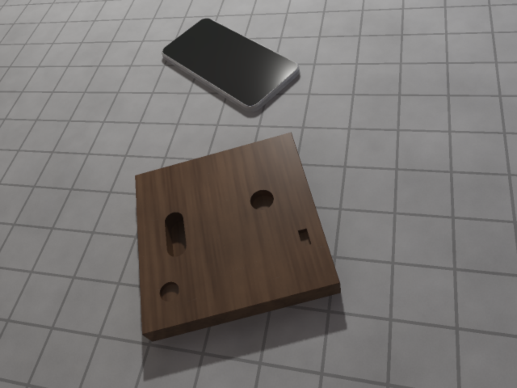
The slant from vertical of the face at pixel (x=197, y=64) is 90 deg.
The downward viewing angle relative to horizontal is 56 deg.
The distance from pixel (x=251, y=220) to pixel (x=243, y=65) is 19 cm.
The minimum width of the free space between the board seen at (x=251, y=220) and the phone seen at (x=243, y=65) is 5 cm.
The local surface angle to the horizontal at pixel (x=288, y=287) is 0 deg.
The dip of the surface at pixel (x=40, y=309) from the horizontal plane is 0 deg.
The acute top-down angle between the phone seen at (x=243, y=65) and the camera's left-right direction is 45 deg.
